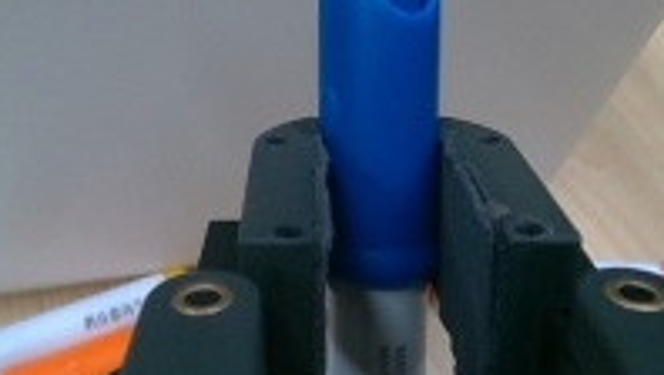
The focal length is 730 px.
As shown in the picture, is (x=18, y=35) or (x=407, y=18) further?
(x=18, y=35)

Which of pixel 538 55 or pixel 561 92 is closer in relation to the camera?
pixel 538 55

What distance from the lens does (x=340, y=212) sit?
0.316ft

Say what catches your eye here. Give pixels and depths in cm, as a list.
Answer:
- blue marker [377, 105]: 9.2 cm

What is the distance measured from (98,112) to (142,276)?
0.092 metres

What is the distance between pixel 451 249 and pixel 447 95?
0.354 ft

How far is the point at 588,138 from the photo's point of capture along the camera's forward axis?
306 millimetres

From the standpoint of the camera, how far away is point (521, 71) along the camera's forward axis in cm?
19.4

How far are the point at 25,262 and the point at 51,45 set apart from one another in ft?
0.322

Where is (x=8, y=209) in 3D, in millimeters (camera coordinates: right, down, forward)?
(-84, 5, 189)

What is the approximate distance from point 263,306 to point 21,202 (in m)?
0.139

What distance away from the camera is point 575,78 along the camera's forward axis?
0.205 meters

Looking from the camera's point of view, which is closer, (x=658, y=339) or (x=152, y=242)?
(x=658, y=339)

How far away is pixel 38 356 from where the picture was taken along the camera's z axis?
0.221m

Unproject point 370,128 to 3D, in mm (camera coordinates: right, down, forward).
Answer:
(5, -8, 92)

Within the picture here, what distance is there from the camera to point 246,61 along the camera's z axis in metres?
0.159

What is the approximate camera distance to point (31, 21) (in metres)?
0.133

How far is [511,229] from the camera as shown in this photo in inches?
3.00
